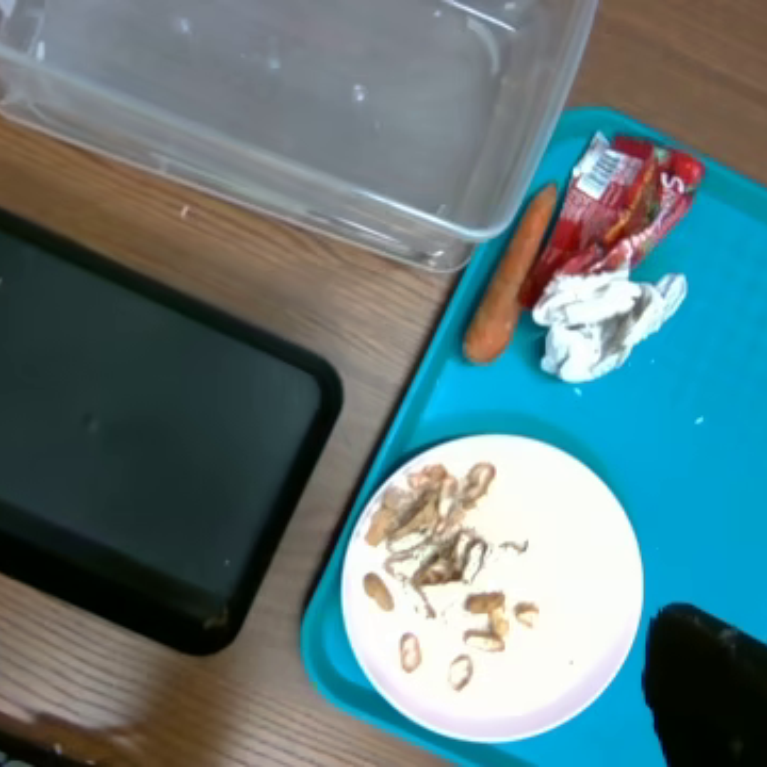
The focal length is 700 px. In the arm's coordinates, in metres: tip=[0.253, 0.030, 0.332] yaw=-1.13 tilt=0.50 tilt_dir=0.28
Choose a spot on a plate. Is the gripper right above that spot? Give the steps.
Plate: at (552, 508)
Going straight down, the gripper lands at: (269, 457)
Error right in the picture ~ 0.177 m
Error up in the picture ~ -0.031 m
Picture right, in the arm's axes = (cos(yaw), sin(yaw)) = (cos(-1.13), sin(-1.13)) = (0.427, -0.904)
Picture up, in the arm's axes = (-sin(yaw), cos(yaw)) = (0.904, 0.427)
Move = error right * picture right + error up * picture up = 0.177 * (0.427, -0.904) + (-0.031) * (0.904, 0.427) = (0.048, -0.173) m
Goal = tip + move = (0.253, 0.030) + (0.048, -0.173) = (0.301, -0.143) m
Length of the move = sqrt(0.048**2 + (-0.173)**2) = 0.180 m
Lined up (within 0.02 m)? 0.180 >= 0.02, so no
